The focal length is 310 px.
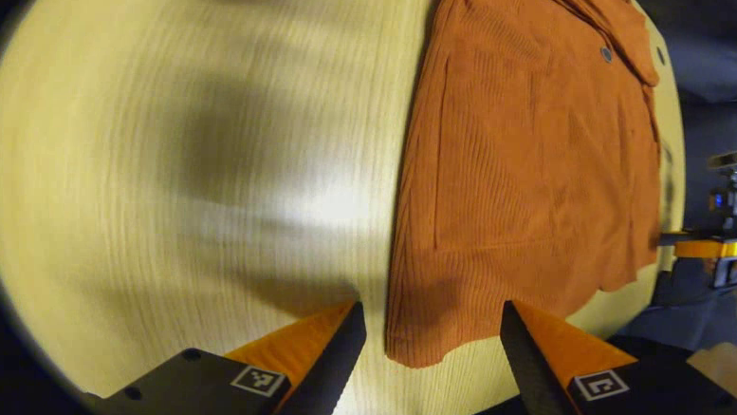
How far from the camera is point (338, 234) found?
150mm

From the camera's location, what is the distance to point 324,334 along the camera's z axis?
0.11m

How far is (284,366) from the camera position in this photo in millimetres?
89

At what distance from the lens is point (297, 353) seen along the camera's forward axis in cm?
9.8

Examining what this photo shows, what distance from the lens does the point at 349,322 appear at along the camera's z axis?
0.13 m

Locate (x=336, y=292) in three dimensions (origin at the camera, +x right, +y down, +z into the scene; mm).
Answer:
(-18, 50, 153)

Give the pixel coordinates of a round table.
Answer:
[217, 122]

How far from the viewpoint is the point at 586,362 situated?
0.226 ft

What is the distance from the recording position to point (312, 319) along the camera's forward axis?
0.420 ft

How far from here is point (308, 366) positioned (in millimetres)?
90

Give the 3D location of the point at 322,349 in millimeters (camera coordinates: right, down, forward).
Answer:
(-20, 60, 102)
